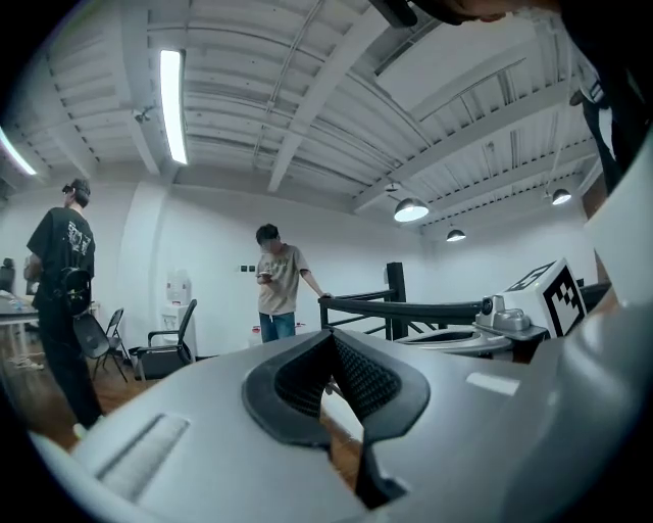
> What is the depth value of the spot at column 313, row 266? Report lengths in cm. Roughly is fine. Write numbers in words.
two hundred forty-five centimetres
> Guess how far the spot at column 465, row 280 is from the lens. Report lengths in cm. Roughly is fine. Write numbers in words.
three hundred twenty-eight centimetres
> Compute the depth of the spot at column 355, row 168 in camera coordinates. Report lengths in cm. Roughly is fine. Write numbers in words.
two hundred twenty-six centimetres
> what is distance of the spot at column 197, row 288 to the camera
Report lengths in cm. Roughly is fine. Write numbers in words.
one hundred sixty-one centimetres
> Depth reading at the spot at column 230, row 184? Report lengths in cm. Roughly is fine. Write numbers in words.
one hundred ninety-three centimetres
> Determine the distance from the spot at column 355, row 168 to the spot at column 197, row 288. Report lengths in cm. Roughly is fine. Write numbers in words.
two hundred eighty-six centimetres
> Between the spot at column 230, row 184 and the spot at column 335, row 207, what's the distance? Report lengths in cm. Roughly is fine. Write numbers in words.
one hundred eighty-five centimetres
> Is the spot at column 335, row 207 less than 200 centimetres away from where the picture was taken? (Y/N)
N
